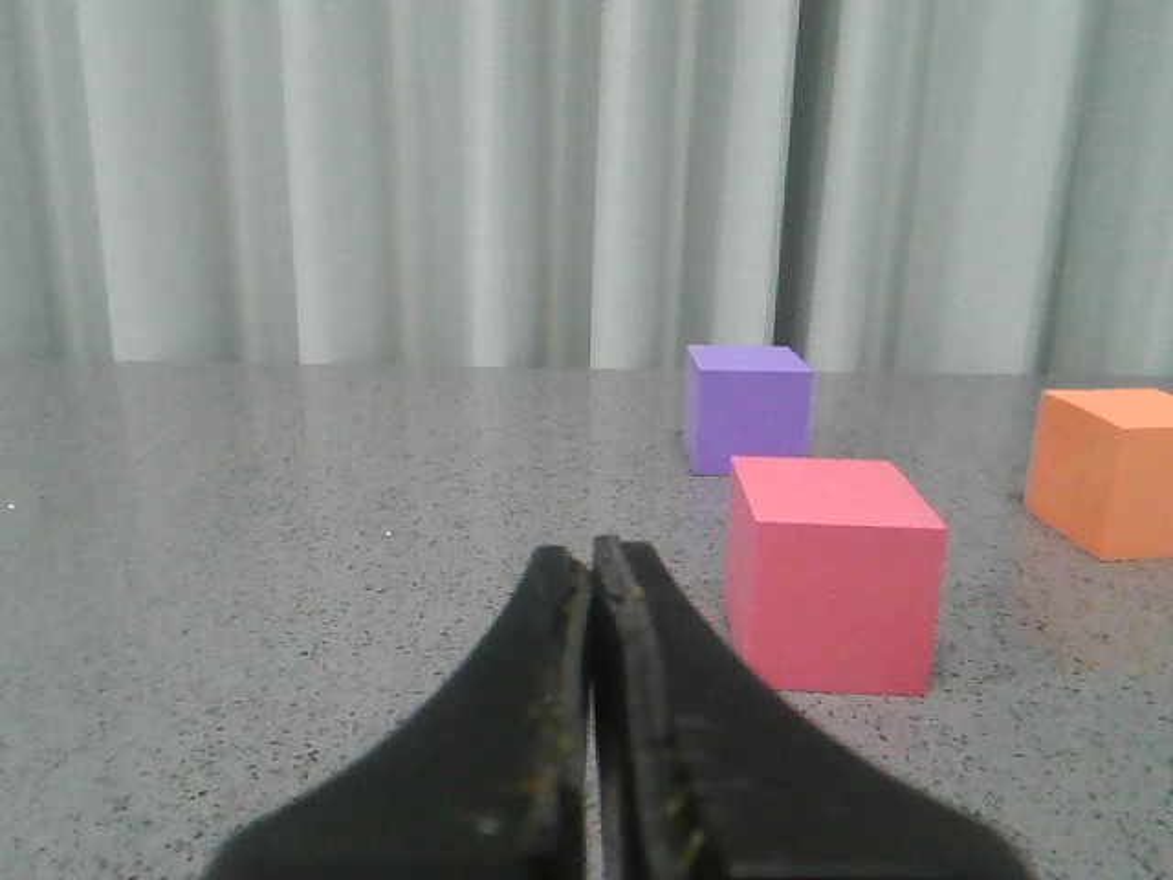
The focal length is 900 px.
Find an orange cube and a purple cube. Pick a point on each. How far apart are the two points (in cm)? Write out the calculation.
Orange cube: pixel (1104, 470), depth ≈ 39.5 cm
Purple cube: pixel (746, 409), depth ≈ 48.0 cm
Difference in the image plane ≈ 14.2 cm
Depth difference = 48.0 - 39.5 = 8.5 cm
Distance = √(difference in the image plane² + depth difference²) = √(14.2² + 8.5²) = 16.5 cm
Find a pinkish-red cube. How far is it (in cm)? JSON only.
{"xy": [834, 574], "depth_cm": 28.6}
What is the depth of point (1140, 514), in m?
0.395
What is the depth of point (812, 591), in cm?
28.8
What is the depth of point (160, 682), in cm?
29.6
